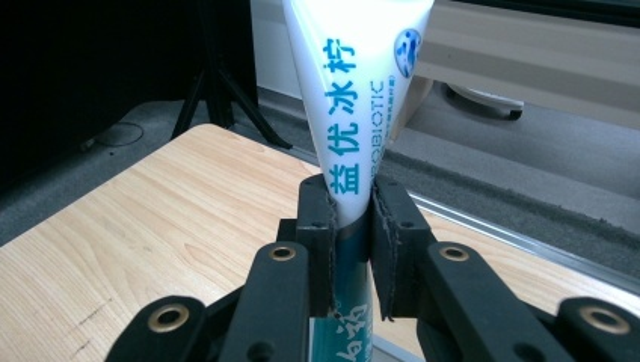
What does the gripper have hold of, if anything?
It is gripping a white and teal tube with Chinese writing on it.
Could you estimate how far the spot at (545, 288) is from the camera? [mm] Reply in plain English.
The camera depth at the spot at (545, 288) is 315 millimetres.
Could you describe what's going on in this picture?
A black two-fingered gripper is holding a white and teal tube with Chinese lettering upright. Behind it is a light wood tabletop, with grey carpet and the dark legs of a stand in the background.
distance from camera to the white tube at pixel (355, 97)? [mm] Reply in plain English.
The white tube at pixel (355, 97) lies at roughly 79 millimetres from the camera.
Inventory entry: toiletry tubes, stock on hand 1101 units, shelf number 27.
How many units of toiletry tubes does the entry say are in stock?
The entry lists 1101 units in stock.
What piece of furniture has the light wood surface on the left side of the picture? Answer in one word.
Table
